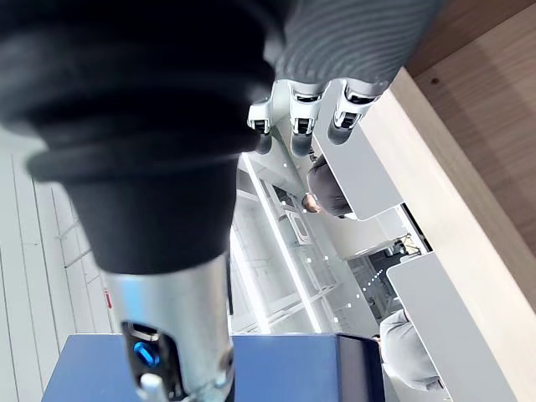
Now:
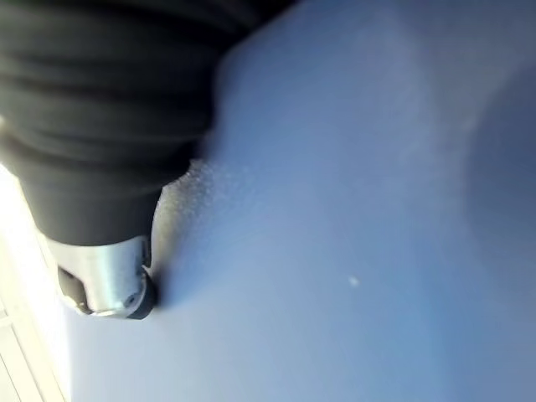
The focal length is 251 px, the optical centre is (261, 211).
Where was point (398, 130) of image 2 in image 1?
out of view
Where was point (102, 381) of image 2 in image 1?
out of view
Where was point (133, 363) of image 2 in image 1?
out of view
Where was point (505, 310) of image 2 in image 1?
out of view
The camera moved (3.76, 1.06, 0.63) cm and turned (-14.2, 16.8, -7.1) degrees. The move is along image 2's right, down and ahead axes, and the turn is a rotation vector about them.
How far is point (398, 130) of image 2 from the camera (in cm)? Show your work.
Match in image 1: out of view, so can't triangulate
Estimated depth ~ 5.2 cm
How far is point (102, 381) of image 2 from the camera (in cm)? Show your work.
Match in image 1: out of view, so can't triangulate
Estimated depth ~ 17.4 cm
